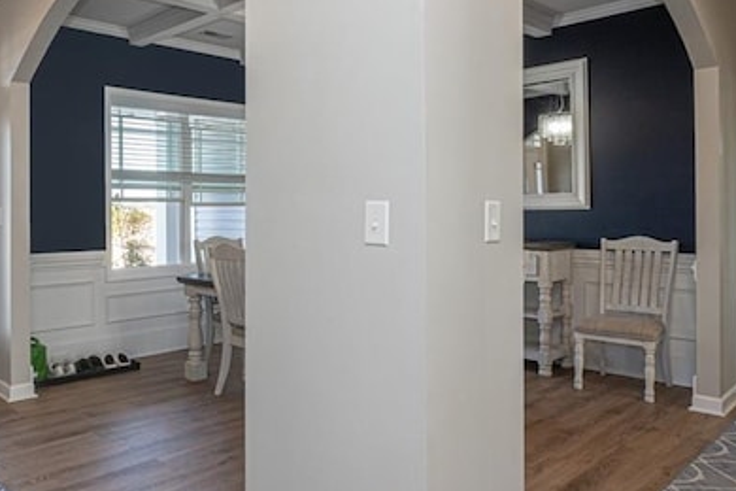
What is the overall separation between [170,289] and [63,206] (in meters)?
1.18

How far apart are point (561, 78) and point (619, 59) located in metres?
0.43

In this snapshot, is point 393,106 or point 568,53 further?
point 568,53

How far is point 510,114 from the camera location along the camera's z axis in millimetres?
2174

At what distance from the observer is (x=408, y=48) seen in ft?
5.99

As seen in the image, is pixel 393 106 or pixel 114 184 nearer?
pixel 393 106

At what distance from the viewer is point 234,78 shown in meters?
5.98

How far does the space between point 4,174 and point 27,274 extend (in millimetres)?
652

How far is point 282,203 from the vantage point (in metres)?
2.18

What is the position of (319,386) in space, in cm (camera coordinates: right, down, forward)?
(-16, 44, 209)

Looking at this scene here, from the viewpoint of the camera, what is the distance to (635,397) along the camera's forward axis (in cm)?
442

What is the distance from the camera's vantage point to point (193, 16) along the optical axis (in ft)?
14.7

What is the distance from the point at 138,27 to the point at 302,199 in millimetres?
3574

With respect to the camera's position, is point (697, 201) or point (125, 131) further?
point (125, 131)

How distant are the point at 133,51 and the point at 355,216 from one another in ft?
13.0

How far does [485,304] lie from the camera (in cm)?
210

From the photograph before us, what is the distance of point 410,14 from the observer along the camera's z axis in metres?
1.82

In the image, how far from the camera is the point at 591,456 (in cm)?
336

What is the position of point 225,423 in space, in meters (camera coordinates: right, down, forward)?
(-0.79, 0.98, 3.61)

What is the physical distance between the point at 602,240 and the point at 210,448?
312cm

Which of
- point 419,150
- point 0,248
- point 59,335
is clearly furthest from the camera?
point 59,335

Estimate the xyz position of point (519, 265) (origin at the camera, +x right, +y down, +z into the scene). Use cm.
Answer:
(49, 6, 227)

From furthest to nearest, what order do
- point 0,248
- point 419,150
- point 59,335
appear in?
point 59,335 → point 0,248 → point 419,150
